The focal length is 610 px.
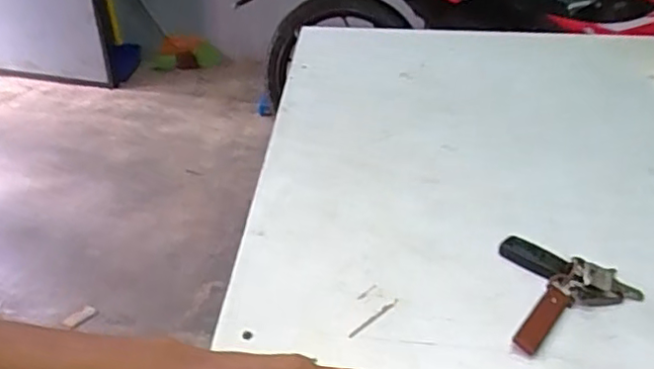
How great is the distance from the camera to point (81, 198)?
217.7 centimetres

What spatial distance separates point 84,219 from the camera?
205.5cm

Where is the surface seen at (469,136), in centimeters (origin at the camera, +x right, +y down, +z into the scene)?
(19.1, -6.4, 81.6)

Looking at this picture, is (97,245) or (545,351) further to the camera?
(97,245)

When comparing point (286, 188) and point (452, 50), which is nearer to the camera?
point (286, 188)

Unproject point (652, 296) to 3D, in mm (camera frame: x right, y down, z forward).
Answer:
(294, 101, 541)

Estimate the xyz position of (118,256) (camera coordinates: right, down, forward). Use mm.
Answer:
(-625, 217, 1862)

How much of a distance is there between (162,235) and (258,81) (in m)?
1.208

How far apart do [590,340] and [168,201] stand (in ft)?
5.800

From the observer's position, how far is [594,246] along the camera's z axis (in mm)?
610

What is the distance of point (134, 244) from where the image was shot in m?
1.886

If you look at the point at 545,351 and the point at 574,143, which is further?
the point at 574,143

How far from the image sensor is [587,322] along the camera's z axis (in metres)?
0.512

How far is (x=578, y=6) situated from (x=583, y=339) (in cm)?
142.0

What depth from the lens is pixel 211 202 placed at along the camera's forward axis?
207.9 cm

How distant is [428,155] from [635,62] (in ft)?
1.516

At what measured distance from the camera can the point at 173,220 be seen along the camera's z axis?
1995 mm

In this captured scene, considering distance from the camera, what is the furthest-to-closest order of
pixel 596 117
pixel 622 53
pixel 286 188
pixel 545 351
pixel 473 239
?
pixel 622 53 > pixel 596 117 > pixel 286 188 > pixel 473 239 > pixel 545 351

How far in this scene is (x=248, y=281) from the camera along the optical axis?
0.581m

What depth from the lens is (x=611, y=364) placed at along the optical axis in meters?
0.473

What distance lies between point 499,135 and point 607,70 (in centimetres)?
31.1

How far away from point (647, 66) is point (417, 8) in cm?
104.9

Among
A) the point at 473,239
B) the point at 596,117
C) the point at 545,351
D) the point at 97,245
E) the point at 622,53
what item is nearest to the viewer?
the point at 545,351
